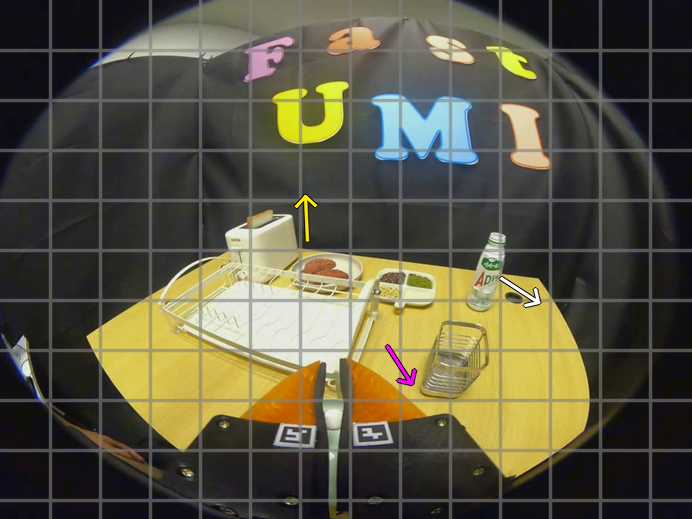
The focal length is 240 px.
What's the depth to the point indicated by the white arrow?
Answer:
18.8 inches
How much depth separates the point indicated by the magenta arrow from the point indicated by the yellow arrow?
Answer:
21.7 inches
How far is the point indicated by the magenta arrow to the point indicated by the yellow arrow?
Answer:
30.7 inches
